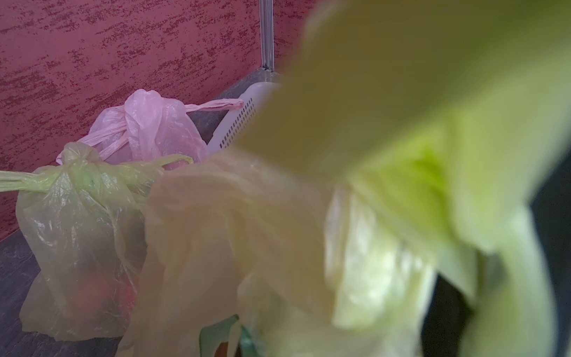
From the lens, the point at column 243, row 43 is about 73.7 centimetres away.
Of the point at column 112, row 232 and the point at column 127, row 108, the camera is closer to the point at column 112, row 232.
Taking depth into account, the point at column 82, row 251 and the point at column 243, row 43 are 69.7 centimetres apart.
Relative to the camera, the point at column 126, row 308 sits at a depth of 26.9 centimetres.
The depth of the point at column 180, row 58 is 56.7 centimetres.
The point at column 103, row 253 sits 25.1 centimetres from the camera.
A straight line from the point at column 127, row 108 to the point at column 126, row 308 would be 26.4 centimetres long.
